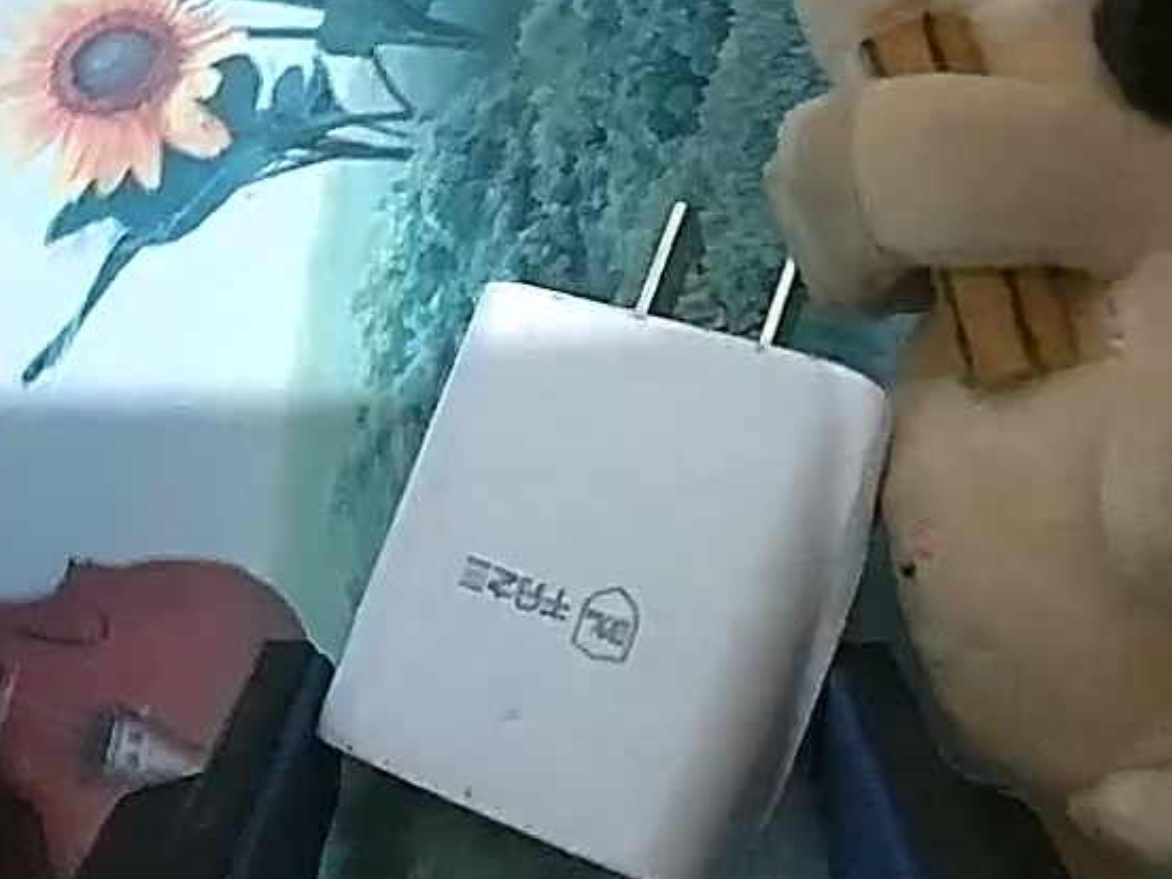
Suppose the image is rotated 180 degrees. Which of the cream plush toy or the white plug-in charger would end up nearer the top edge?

the white plug-in charger

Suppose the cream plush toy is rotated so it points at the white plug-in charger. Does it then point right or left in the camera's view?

left

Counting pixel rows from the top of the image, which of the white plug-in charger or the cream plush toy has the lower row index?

the cream plush toy

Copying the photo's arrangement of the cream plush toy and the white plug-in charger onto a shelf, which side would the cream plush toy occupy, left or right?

right

